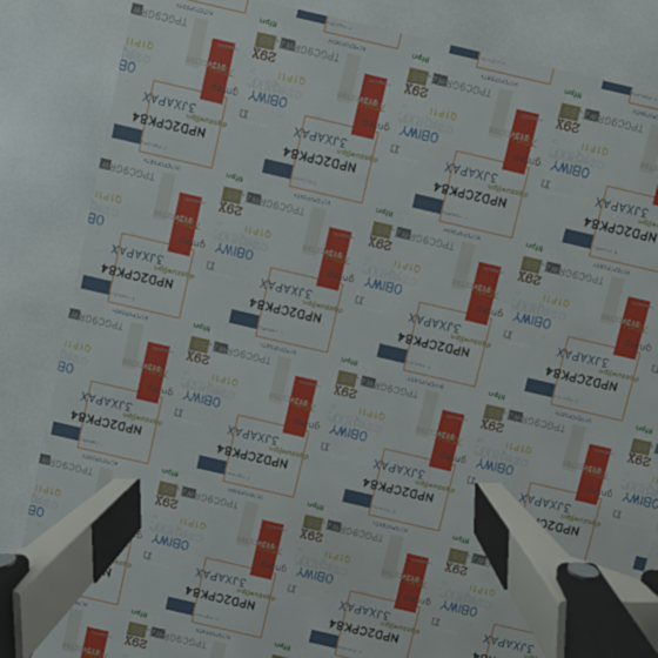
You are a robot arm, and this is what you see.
Measured in 3D, the distance from the surface at x=347, y=504 to the surface at x=5, y=17 is 8 inches.
The photo places the surface at x=214, y=464 at a depth of 7 inches.
The straight-line distance between the surface at x=214, y=464 and the surface at x=64, y=335 is 3 inches.
The surface at x=479, y=454 appears at a camera distance of 7 inches.
The camera is separated from the surface at x=458, y=273 by 7 inches.
